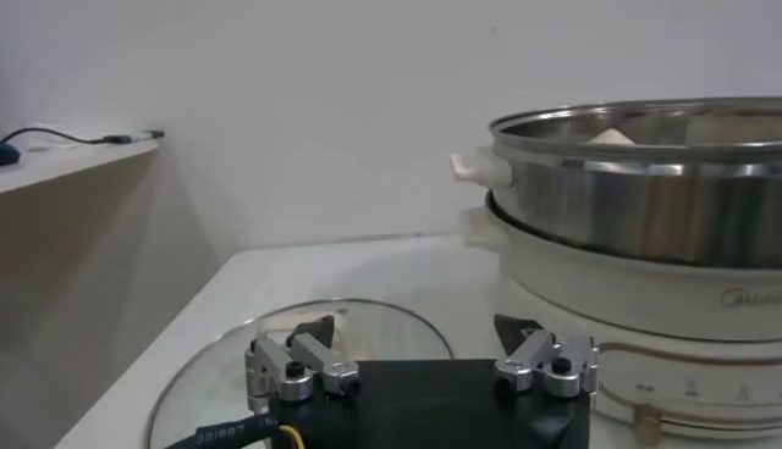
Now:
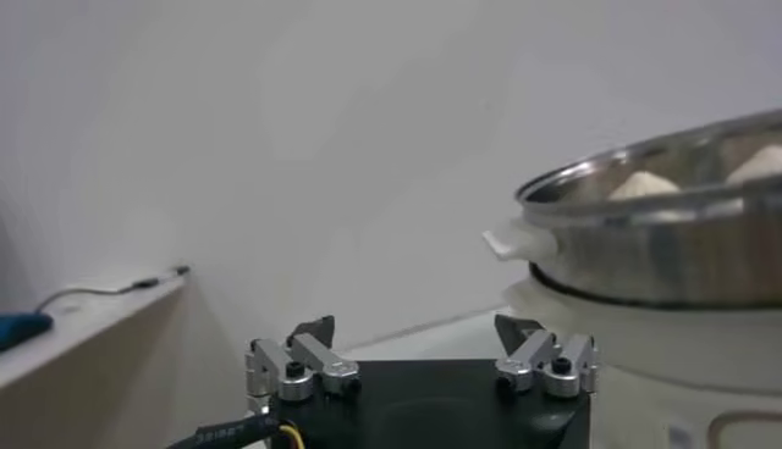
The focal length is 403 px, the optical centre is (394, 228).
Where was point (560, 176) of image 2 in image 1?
[539, 118]
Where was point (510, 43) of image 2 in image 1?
out of view
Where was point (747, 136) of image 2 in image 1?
[724, 117]
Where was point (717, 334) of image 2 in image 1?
[622, 279]
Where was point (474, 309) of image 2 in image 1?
[434, 230]
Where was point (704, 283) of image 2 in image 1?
[624, 233]
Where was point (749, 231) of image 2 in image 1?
[674, 194]
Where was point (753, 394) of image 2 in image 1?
[633, 332]
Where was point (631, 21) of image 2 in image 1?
out of view
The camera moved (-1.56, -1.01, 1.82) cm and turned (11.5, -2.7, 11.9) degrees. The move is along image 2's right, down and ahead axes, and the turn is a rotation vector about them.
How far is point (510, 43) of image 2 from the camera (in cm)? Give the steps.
In image 1: out of view, so can't triangulate
Estimated depth ≈ 58.9 cm
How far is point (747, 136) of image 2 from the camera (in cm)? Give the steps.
In image 1: (724, 117)
Lens distortion: small
With the camera's turn undone = (724, 117) rotated by (-11.5, 2.7, -11.9) degrees = (717, 132)
Shift in x = 717 - 747 = -30 px
Pixels from centre = 717 - 394 = 323 px
Depth = (focal length * move right - pixels from centre * move ahead) / shift = (403 * (-1.56) - 323 * 1.82) / (-30) = (-628.68 - 587.86) / (-30) = -1216.54 / (-30) = 40.6 cm
